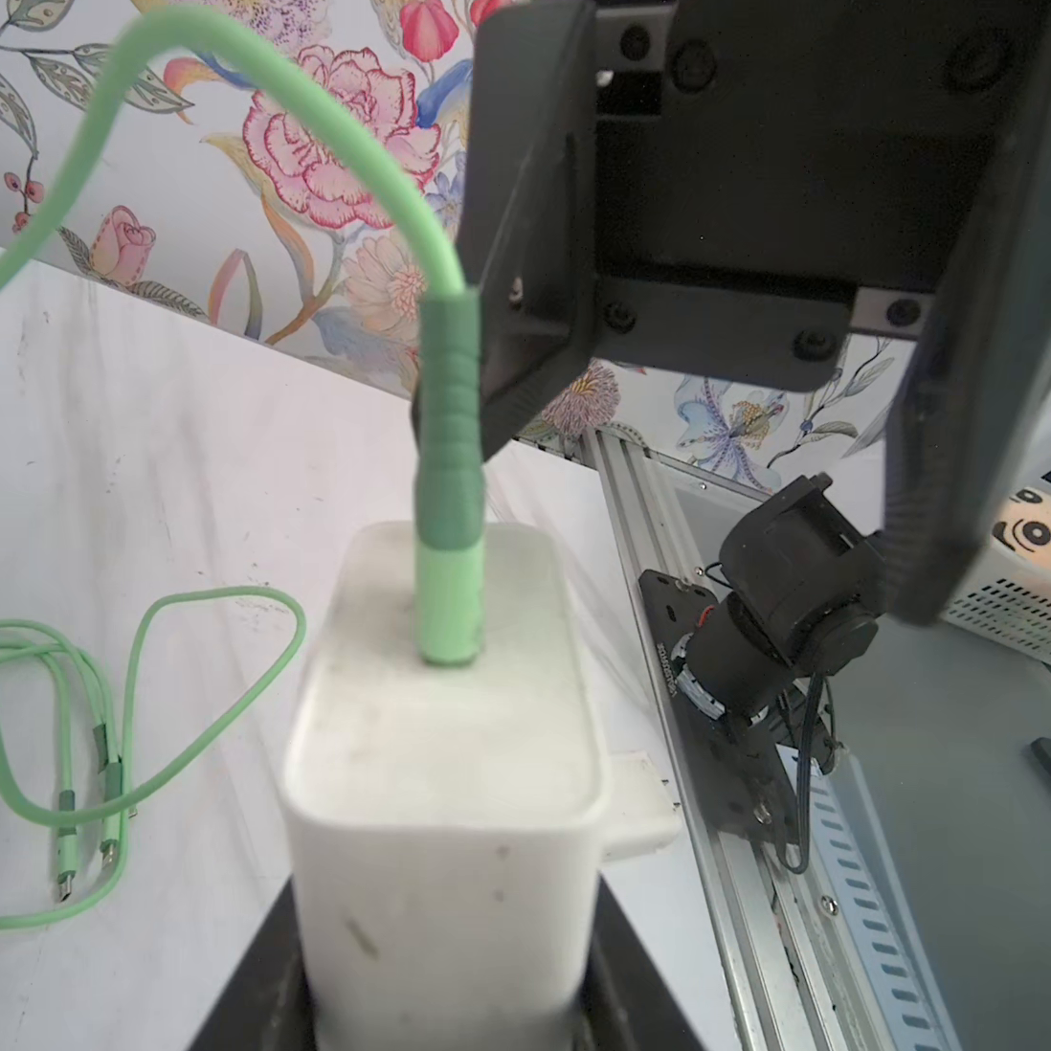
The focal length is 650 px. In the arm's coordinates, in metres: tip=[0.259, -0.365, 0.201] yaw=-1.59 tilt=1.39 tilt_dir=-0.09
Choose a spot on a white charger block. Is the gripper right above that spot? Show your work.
White charger block: at (444, 762)
Going straight down, the gripper lands at: (450, 890)
Error right in the image: about -0.016 m
Error up in the image: about -0.009 m, after correcting for the viewing angle (in raw pixels, the point is above the landing spot)
Image right, in the arm's axes = (cos(yaw), sin(yaw)) = (cos(-1.59), sin(-1.59)) = (-0.019, -1.000)
Image up, in the arm's axes = (-sin(yaw), cos(yaw)) = (1.000, -0.019)
Move = error right * image right + error up * image up = -0.016 * (-0.019, -1.000) + (-0.009) * (1.000, -0.019) = (-0.009, 0.016) m
Goal = tip + move = (0.259, -0.365) + (-0.009, 0.016) = (0.250, -0.349) m
Distance to move = sqrt((-0.009)^2 + 0.016^2) = 0.018 m
Lined up (within 0.02 m)? 0.018 < 0.02, so yes
